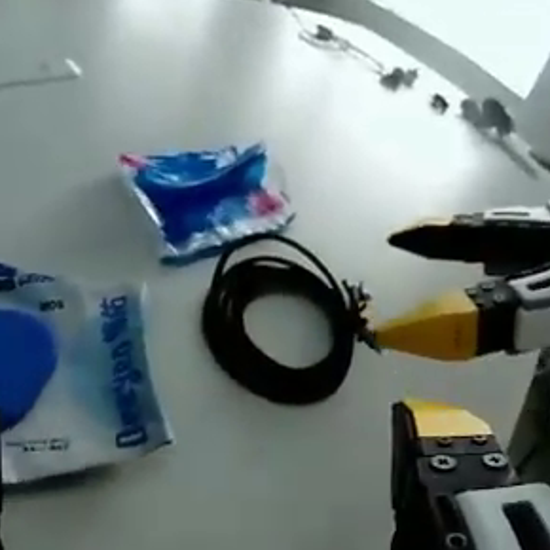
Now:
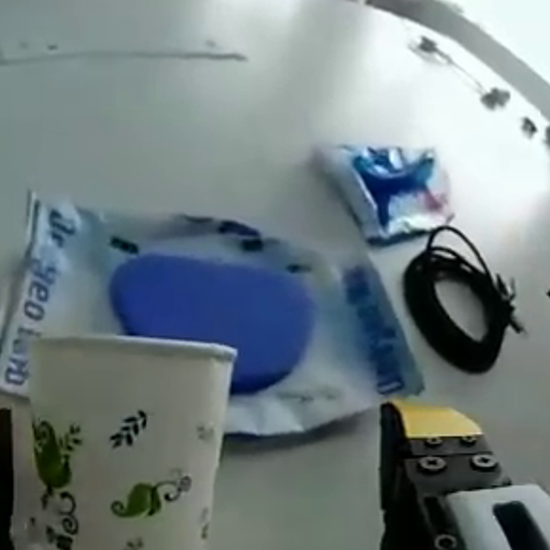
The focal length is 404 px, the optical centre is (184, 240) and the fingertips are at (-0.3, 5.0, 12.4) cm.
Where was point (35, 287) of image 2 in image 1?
out of view
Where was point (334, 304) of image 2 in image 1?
[86, 342]
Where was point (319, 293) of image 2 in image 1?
[70, 331]
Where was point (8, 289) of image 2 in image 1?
out of view
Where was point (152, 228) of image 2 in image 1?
out of view
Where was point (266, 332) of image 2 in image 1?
[2, 377]
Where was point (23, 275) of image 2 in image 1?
out of view
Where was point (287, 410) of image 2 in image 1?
[8, 460]
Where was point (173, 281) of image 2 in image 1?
out of view
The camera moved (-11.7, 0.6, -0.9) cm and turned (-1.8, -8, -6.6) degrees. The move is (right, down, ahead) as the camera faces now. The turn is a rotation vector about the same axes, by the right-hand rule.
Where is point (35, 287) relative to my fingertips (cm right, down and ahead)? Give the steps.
Same point in image 1: out of view, so can't triangulate
Depth ~ 17.9 cm
Right of the camera ~ -7.0 cm
Down from the camera ~ 2.2 cm
From the fingertips = (right, down, depth) - fingertips = (-7.0, 2.2, 17.9) - (-0.3, 5.0, 12.4) = (-6.7, -2.8, 5.5) cm
Is that point where the fingertips would close? no
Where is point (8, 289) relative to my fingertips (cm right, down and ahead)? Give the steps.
Same point in image 1: out of view, so can't triangulate
Depth ~ 17.5 cm
Right of the camera ~ -8.3 cm
Down from the camera ~ 2.3 cm
From the fingertips = (right, down, depth) - fingertips = (-8.3, 2.3, 17.5) - (-0.3, 5.0, 12.4) = (-8.0, -2.7, 5.1) cm
Is that point where the fingertips would close? no
